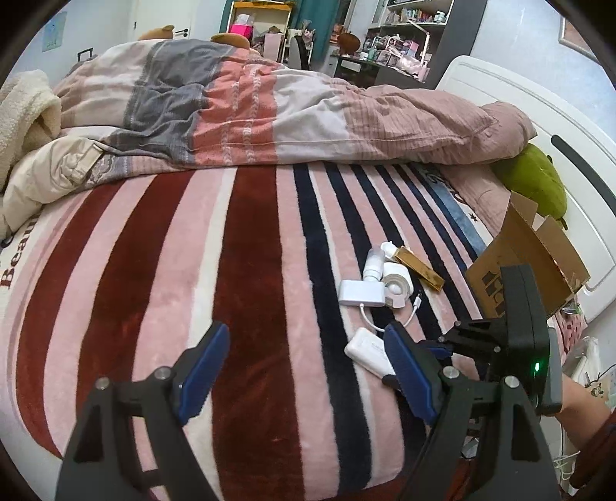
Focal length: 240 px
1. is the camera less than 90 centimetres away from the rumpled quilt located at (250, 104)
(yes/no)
Yes
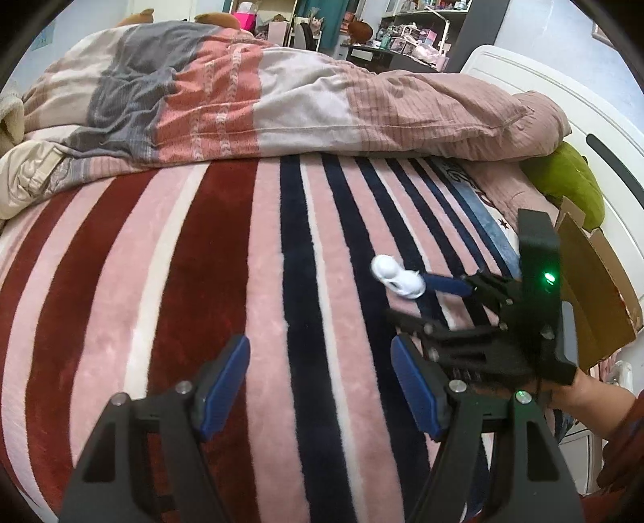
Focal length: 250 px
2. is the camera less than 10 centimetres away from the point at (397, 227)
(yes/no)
No
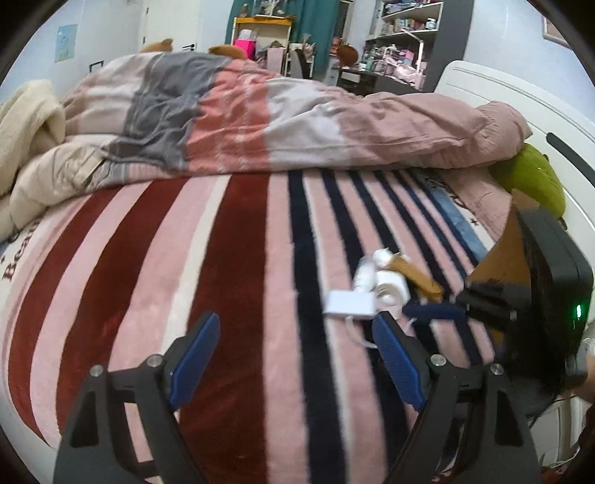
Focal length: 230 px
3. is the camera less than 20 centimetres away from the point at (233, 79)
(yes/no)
No
